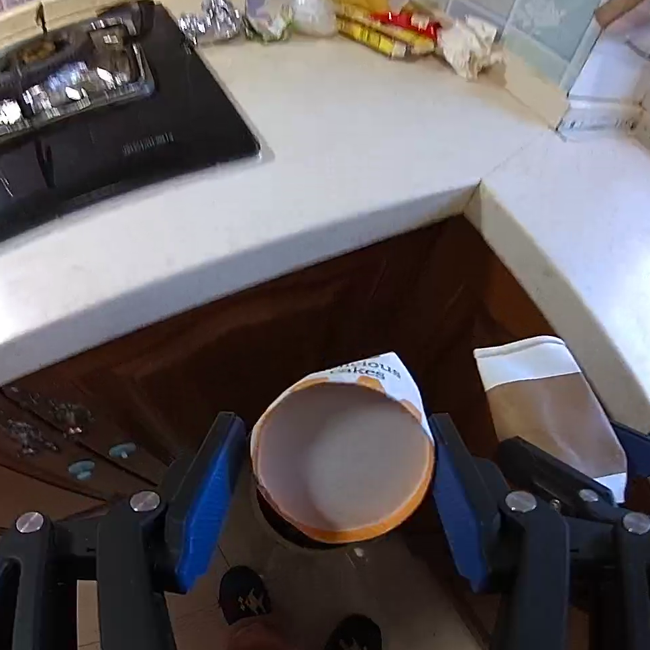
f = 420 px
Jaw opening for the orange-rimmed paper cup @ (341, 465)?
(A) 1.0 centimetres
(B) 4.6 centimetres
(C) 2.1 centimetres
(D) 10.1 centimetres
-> (B) 4.6 centimetres
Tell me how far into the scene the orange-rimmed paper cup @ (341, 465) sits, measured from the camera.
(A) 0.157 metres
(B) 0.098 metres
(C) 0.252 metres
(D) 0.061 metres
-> (B) 0.098 metres
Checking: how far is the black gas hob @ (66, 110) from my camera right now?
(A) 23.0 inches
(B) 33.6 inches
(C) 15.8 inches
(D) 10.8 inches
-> (D) 10.8 inches
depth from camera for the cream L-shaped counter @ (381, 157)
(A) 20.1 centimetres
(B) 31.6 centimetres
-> (B) 31.6 centimetres
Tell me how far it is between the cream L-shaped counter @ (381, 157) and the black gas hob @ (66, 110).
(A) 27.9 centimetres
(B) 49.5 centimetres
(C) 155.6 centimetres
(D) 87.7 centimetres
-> (A) 27.9 centimetres
